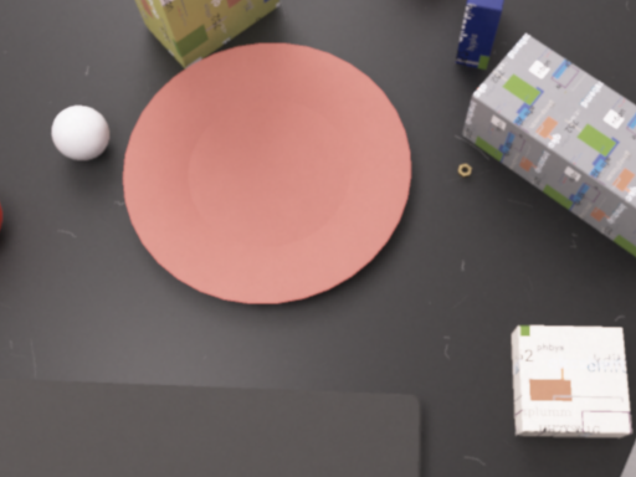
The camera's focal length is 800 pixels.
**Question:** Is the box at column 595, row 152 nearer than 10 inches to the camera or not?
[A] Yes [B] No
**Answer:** [B] No

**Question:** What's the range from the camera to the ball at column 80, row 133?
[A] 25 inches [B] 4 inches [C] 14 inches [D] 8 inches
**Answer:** [A] 25 inches

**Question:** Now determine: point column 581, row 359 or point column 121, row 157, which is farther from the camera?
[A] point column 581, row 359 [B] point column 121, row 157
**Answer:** [B] point column 121, row 157

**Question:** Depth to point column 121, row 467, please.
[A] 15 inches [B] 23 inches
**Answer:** [B] 23 inches

